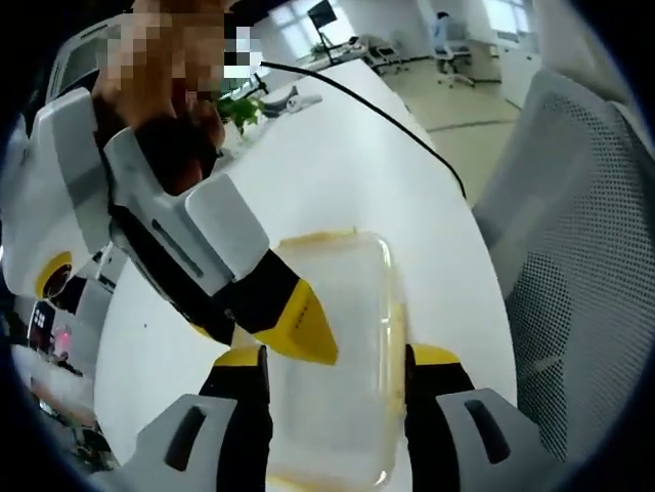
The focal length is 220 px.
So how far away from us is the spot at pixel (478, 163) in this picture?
I'd say 1248 millimetres.
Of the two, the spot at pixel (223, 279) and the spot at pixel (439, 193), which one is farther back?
The spot at pixel (439, 193) is more distant.
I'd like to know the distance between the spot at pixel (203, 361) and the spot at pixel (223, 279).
It comes to 258 millimetres.
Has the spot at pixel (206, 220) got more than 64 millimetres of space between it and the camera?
No
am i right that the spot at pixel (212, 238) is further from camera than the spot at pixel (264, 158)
No
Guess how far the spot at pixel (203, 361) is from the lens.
Somewhere near 222 millimetres.
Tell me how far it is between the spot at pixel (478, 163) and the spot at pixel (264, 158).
approx 1501 millimetres
